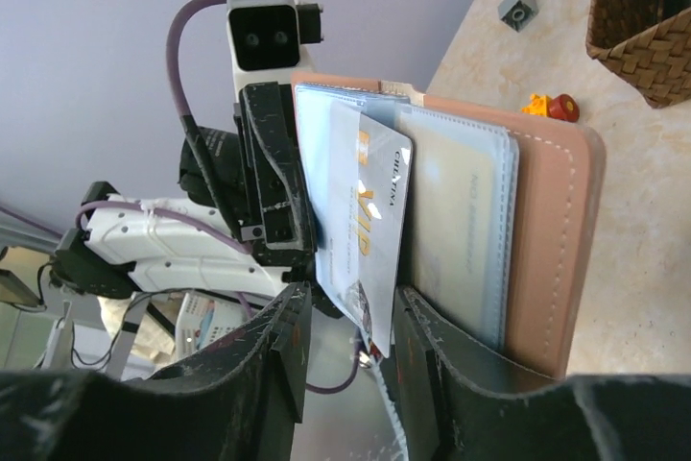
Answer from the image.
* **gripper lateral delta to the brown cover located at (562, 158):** right 4 cm
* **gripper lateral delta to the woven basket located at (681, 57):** right 21 cm
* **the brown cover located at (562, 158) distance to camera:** 8 cm
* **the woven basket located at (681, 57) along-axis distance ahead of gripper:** 17 cm
